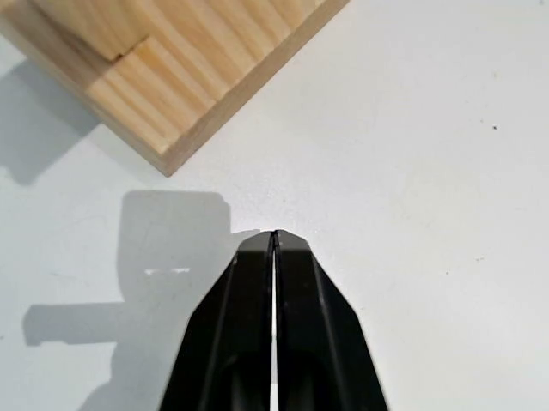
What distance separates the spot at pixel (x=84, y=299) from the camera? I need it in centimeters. approximately 10.3 centimeters
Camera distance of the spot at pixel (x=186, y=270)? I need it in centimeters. approximately 11.2 centimeters
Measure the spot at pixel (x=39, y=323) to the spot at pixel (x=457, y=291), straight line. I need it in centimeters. approximately 19.4 centimeters
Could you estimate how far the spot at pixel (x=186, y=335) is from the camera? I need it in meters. approximately 0.059 meters
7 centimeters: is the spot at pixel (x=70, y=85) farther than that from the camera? yep
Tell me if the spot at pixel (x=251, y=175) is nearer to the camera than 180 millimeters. yep
